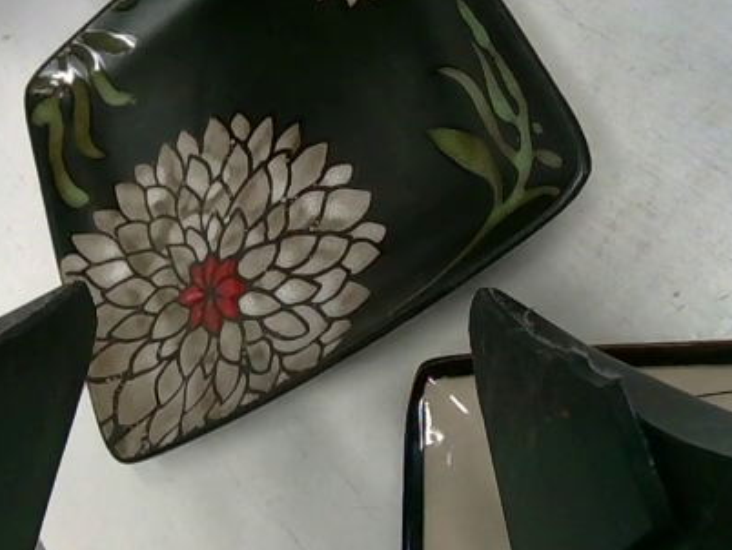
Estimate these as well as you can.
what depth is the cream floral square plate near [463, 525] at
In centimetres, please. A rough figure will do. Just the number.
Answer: 21
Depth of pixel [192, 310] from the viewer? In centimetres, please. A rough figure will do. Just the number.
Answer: 27
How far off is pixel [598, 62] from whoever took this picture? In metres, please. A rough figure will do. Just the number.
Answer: 0.23
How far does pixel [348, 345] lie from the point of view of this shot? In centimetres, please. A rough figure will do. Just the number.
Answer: 22
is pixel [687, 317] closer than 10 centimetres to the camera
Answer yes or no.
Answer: no
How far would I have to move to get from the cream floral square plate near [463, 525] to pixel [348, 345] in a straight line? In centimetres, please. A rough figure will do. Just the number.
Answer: 6
